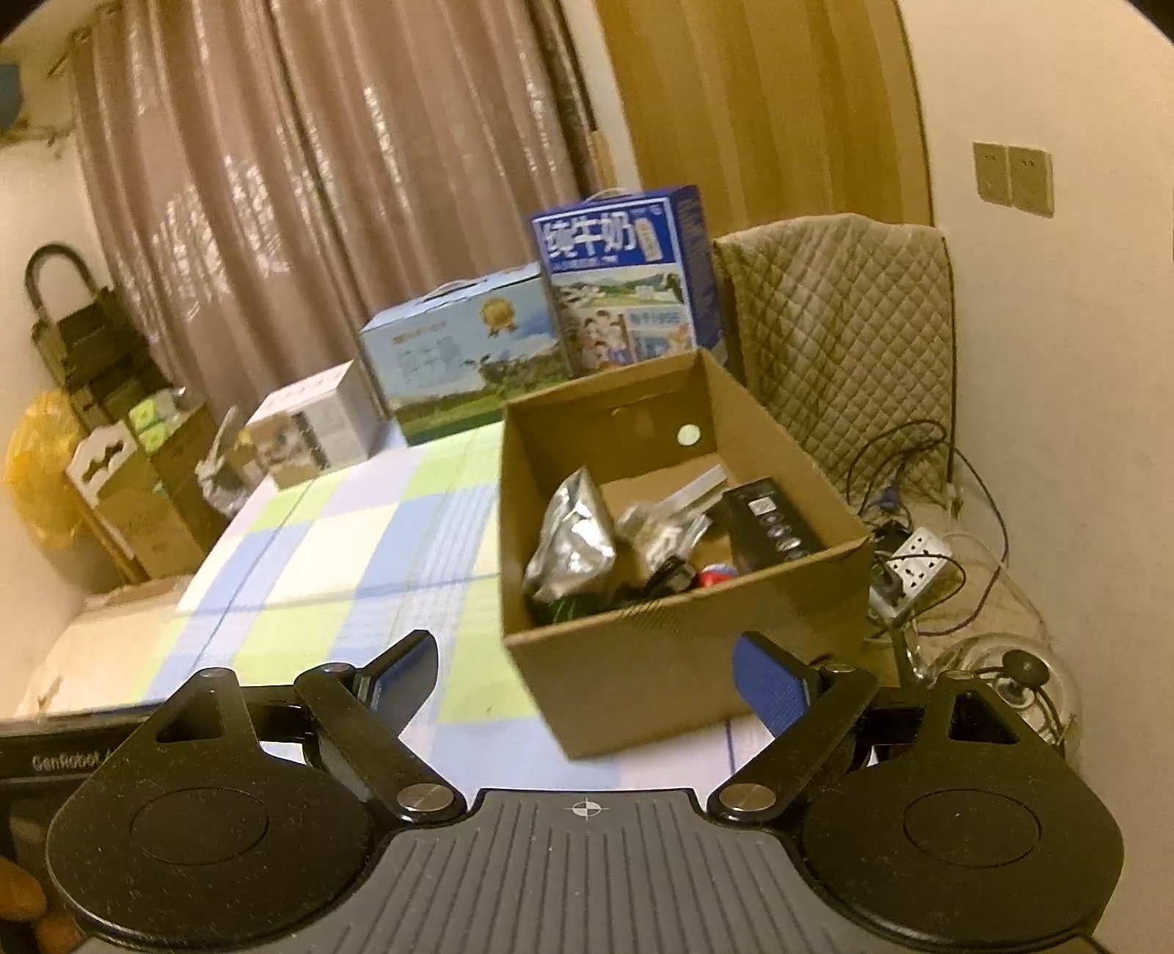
The silver foil bag: how wide?
about 6.7 cm
Quick check: how far is the silver foil bag at x=572, y=561 from the beige quilted fabric cover at x=841, y=306?
about 62.2 cm
Is it the cardboard box at x=642, y=674 or the beige quilted fabric cover that's closer to the camera?
the cardboard box
